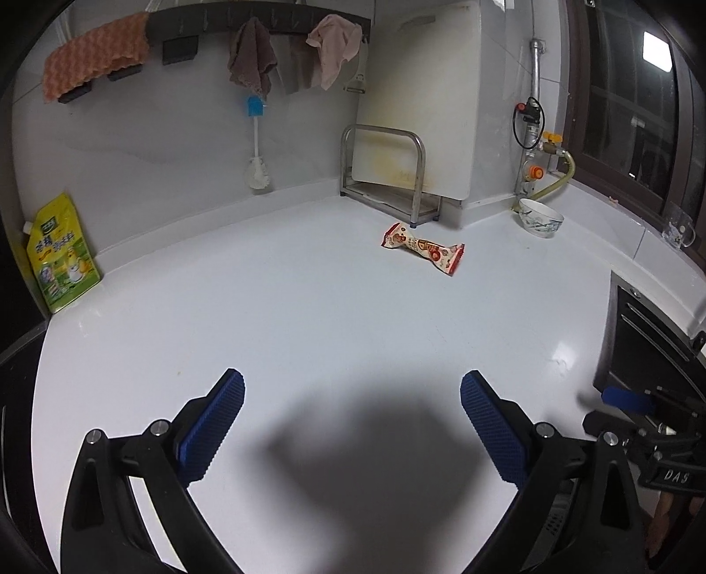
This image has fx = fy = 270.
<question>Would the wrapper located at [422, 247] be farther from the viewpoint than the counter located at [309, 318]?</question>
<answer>Yes</answer>
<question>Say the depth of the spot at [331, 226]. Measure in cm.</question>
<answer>Approx. 45.4 cm</answer>
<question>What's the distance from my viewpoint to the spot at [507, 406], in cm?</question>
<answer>Approx. 7.9 cm</answer>
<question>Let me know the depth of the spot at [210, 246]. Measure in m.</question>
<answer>Approx. 0.396 m</answer>
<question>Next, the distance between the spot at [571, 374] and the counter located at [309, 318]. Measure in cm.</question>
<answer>Approx. 29.9 cm</answer>
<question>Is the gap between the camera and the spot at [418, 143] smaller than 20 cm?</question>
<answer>No</answer>
